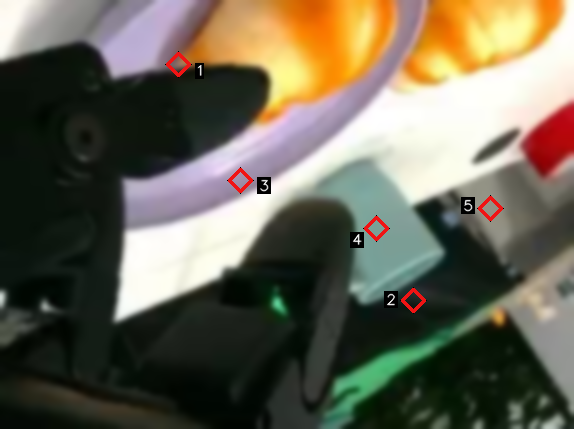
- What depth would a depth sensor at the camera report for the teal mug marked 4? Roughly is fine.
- 20 inches.
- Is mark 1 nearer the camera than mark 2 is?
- Yes.
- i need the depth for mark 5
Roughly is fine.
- 88 inches.
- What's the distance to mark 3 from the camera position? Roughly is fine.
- 15 inches.
